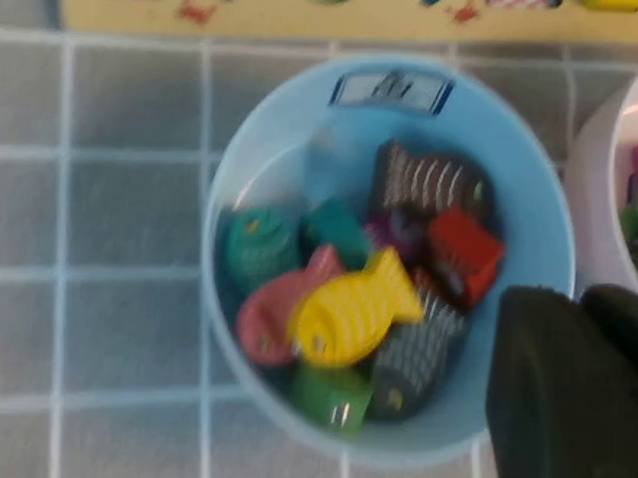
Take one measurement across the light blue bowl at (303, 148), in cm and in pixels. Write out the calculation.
Real size ≈ 12.2 cm
Edge pixels: (272, 419), (484, 87)
Size in pixels = √((484 - 272)² + (419 - 87)²) = 394 px
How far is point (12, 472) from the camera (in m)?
0.289
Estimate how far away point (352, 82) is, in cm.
28.7
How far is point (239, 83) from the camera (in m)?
0.329
